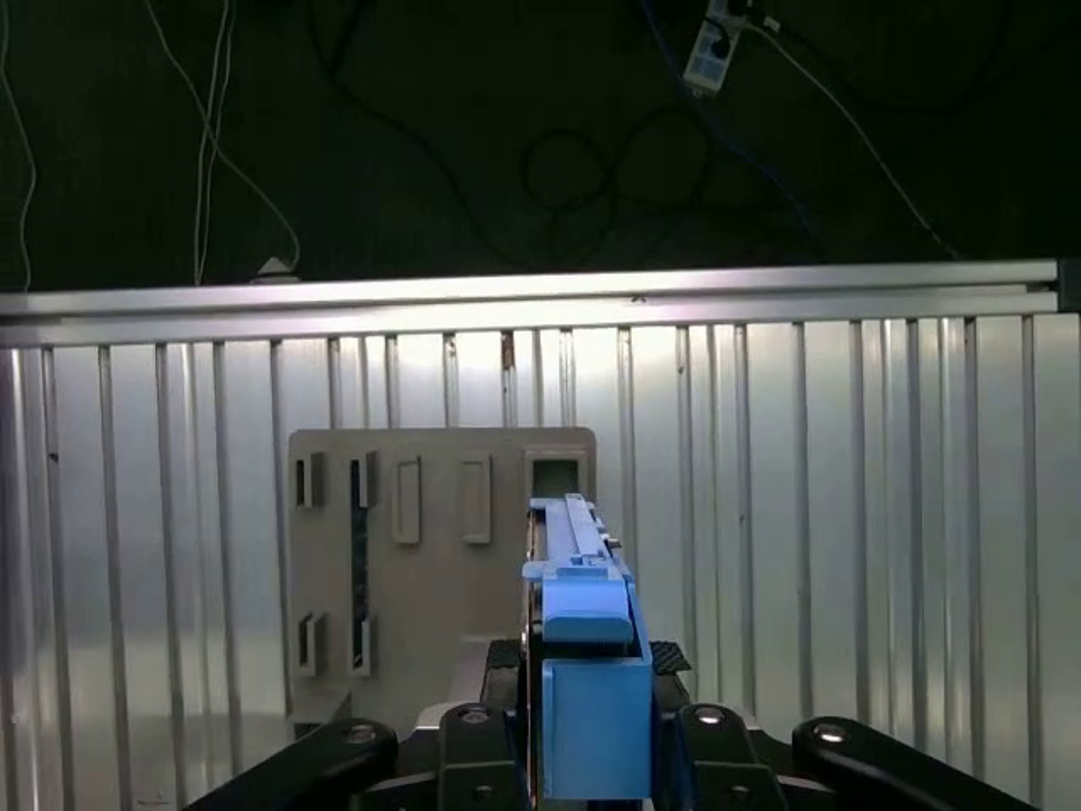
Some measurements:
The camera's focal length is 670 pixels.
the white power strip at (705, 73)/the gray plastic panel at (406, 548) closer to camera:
the gray plastic panel
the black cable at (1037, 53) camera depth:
1282 millimetres
